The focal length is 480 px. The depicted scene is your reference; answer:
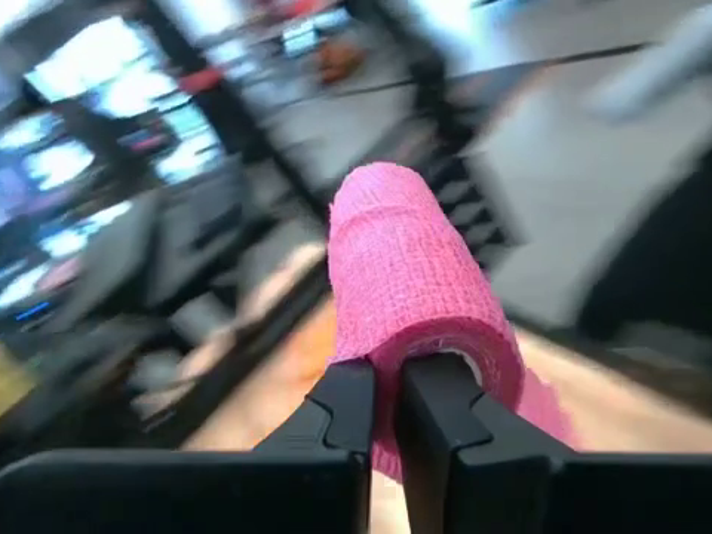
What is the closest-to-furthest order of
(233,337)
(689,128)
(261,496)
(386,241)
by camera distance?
(261,496), (386,241), (233,337), (689,128)

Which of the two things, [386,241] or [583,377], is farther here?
[583,377]

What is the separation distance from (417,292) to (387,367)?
16 mm

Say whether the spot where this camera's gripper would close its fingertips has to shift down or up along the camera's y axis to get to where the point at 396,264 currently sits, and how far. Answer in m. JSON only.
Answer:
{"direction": "up", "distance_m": 0.021}

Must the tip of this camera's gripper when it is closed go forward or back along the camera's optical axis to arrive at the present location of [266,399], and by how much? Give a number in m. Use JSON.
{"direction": "forward", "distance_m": 0.483}

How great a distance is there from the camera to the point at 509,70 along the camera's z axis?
9.594 ft

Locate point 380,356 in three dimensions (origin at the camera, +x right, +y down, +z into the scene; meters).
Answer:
(0.004, 0.016, 0.087)

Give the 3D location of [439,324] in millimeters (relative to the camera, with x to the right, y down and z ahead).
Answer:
(15, 10, 88)

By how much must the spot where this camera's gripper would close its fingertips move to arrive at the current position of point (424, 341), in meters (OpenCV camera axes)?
(0.006, -0.006, -0.021)

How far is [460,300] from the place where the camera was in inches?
3.66

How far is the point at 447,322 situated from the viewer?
88 millimetres

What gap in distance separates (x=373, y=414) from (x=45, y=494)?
4.2 cm

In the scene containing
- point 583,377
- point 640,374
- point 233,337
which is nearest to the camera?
point 640,374

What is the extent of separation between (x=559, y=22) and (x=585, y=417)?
3.303m

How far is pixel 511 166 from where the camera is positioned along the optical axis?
2208 millimetres

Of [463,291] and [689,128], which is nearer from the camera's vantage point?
[463,291]

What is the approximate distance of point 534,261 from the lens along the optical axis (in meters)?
1.697

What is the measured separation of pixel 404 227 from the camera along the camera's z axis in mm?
118

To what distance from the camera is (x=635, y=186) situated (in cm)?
167.9

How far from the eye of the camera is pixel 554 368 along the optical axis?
39.6 cm

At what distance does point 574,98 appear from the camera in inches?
91.61

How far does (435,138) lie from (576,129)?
168.0cm

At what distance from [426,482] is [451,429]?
0.045 ft

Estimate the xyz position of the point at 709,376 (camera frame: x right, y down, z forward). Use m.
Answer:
(0.207, 0.064, 0.285)

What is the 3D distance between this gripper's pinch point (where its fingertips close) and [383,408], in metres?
0.021

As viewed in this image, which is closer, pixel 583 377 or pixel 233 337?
pixel 583 377

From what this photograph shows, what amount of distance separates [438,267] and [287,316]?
589 millimetres
